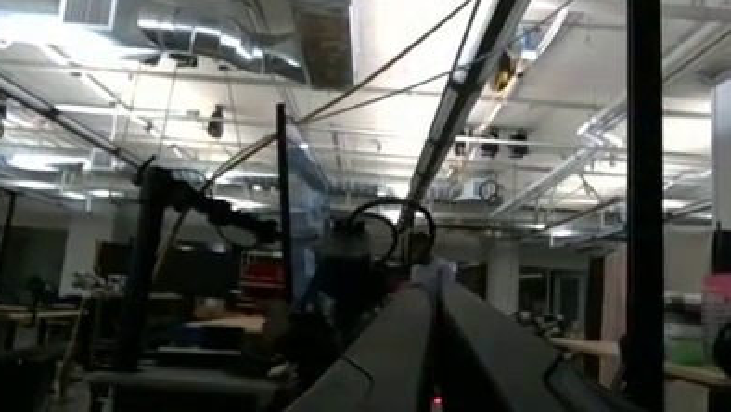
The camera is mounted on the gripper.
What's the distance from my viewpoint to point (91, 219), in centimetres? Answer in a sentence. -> From the lens, point (91, 219) is about 515 cm away.
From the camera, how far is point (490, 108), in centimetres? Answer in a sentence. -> In this image, the depth of point (490, 108) is roughly 471 cm.
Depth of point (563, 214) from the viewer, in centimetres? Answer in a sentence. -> In this image, the depth of point (563, 214) is roughly 517 cm.
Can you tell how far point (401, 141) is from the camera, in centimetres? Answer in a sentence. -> Measured from the camera, point (401, 141) is 501 cm away.
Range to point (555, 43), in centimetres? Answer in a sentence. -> The camera sees point (555, 43) at a depth of 372 cm.
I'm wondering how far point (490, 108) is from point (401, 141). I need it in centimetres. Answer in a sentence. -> As the crow flies, point (401, 141) to point (490, 108) is 78 cm.
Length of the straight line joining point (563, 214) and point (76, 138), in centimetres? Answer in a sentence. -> Measured point to point, point (563, 214) and point (76, 138) are 423 cm apart.
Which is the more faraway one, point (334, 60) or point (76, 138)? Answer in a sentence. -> Seen from the camera, of point (334, 60) and point (76, 138) the further one is point (76, 138).
